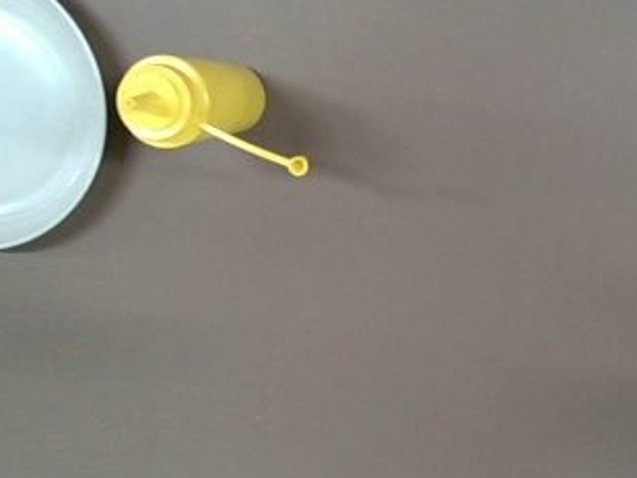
[INFO] sensor-to-point [633, 308] distance: 21.2 inches
[INFO] point [318, 190] camera depth: 22.0 inches
[INFO] point [273, 128] to point [466, 69] dist: 5.4 inches
[INFO] point-to-point distance point [592, 417]–point [633, 308]: 3.4 inches
